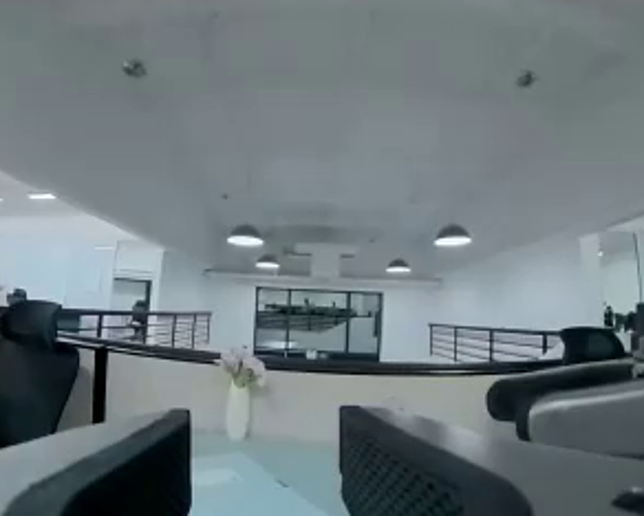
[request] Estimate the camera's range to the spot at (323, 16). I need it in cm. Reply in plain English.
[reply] From the lens, the spot at (323, 16) is about 244.4 cm away.
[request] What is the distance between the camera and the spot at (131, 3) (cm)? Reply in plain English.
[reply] The distance from the camera to the spot at (131, 3) is 201.5 cm.
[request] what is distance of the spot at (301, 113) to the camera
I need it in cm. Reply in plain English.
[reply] Along the camera's viewing axis, the spot at (301, 113) is 365.0 cm out.
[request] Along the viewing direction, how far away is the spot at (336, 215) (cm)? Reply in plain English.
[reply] The spot at (336, 215) appears at a camera distance of 635.6 cm.
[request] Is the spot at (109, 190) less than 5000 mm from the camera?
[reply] yes
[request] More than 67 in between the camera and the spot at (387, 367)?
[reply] no
